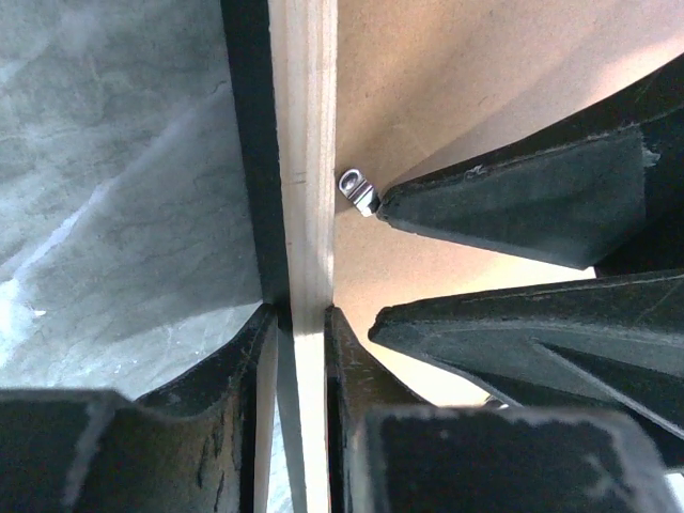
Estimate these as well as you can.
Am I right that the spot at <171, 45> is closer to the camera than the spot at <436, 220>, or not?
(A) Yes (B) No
A
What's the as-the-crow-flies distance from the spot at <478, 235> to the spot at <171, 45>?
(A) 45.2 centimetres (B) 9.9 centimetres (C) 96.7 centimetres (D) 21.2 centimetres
B
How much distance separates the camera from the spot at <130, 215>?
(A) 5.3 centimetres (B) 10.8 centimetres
B
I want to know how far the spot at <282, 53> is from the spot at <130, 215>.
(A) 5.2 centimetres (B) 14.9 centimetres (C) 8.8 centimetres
A
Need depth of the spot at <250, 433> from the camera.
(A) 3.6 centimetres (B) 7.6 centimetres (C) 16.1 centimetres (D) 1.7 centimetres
B
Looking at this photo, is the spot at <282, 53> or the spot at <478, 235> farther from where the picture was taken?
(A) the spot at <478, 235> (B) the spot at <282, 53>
A
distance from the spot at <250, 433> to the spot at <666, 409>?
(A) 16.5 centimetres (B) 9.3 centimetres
B
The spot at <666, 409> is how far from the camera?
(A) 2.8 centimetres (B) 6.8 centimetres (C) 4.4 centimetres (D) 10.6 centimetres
D
